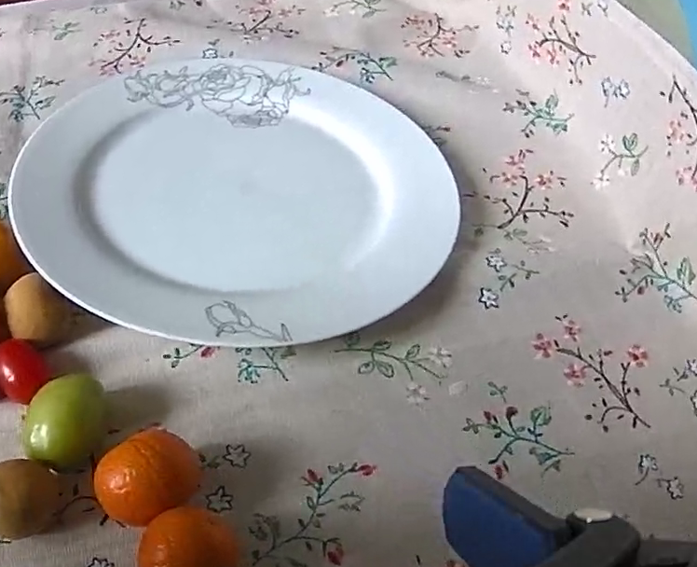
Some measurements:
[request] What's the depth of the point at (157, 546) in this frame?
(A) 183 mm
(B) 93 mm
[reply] (A) 183 mm
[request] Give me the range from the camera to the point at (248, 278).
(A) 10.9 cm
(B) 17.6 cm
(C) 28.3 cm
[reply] (C) 28.3 cm
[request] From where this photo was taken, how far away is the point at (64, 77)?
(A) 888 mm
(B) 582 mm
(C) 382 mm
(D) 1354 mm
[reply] (C) 382 mm
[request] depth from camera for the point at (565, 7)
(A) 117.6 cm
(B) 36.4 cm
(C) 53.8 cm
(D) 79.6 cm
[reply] (B) 36.4 cm
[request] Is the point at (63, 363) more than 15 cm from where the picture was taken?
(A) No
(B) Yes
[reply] (B) Yes
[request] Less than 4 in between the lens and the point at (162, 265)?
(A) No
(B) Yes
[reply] (A) No
